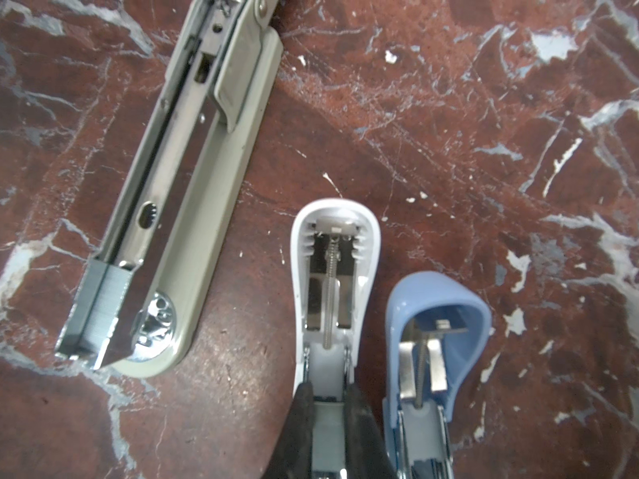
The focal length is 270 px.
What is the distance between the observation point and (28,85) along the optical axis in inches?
5.22

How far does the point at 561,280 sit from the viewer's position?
0.384 feet

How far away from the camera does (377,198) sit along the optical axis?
0.123 metres

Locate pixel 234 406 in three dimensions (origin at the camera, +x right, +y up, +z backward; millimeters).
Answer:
(-36, -67, -116)

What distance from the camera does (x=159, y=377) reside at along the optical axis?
0.118m

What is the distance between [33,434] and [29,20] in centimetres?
18.1

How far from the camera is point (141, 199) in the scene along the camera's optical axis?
95 mm

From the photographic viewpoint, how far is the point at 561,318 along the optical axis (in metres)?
0.116

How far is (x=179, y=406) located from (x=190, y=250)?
0.207ft

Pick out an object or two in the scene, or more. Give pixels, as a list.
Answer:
- white stapler [336,266]

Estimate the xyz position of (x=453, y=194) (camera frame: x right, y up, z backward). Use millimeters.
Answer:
(61, 19, -122)

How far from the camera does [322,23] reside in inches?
5.17

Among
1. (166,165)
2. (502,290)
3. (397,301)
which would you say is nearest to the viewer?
(397,301)

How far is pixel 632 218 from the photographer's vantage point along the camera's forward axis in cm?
11.9

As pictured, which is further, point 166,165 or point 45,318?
point 45,318

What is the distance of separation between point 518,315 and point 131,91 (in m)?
0.202

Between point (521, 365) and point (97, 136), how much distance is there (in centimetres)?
21.5

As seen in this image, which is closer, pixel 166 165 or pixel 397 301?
pixel 397 301
